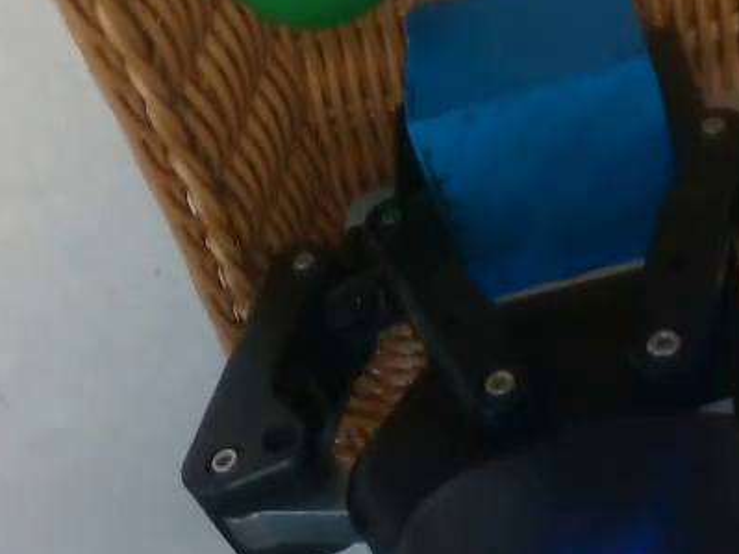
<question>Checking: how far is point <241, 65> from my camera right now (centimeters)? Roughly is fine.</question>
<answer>Somewhere near 26 cm.</answer>
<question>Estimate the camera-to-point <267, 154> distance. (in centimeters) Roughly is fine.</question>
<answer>Depth: 27 cm.</answer>
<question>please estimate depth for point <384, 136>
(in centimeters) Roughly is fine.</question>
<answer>29 cm, roughly.</answer>
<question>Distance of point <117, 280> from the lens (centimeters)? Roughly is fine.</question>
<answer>About 35 cm from the camera.</answer>
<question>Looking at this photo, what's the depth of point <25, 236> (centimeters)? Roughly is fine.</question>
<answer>Close to 34 cm.</answer>
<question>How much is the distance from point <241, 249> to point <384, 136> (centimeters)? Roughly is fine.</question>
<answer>Approximately 6 cm.</answer>
